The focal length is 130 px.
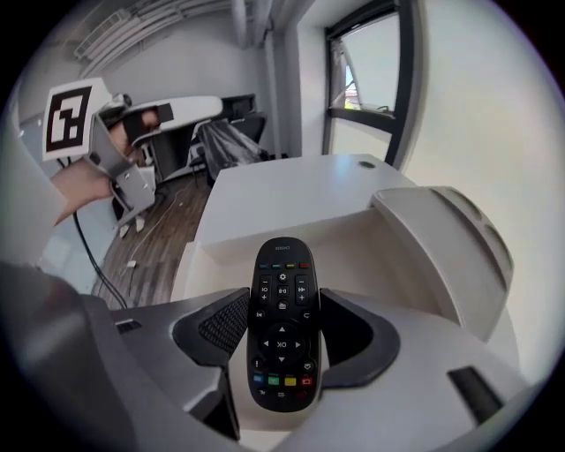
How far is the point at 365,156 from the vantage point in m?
0.433

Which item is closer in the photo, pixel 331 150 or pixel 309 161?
pixel 309 161

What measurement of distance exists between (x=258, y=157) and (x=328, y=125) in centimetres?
83.0

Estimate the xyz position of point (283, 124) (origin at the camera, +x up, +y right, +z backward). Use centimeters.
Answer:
(155.0, -1.4, -178.4)

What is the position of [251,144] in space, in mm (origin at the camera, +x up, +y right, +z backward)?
(642, -268, -952)

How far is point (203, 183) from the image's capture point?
1.964 m

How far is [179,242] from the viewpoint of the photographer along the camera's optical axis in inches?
45.37

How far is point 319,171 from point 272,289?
0.339 m

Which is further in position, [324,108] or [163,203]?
[163,203]

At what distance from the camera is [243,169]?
0.400 meters

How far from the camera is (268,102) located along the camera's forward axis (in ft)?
5.443

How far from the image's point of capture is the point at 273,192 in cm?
29.8

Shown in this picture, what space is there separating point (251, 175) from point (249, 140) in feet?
2.536

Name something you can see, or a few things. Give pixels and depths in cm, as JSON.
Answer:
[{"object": "white bench", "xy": [290, 190], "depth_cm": 30.0}]

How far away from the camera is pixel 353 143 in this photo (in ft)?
3.287

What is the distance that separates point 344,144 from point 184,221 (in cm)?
195.0

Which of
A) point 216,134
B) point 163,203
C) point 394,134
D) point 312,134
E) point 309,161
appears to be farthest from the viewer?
point 163,203

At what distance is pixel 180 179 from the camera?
2232 mm
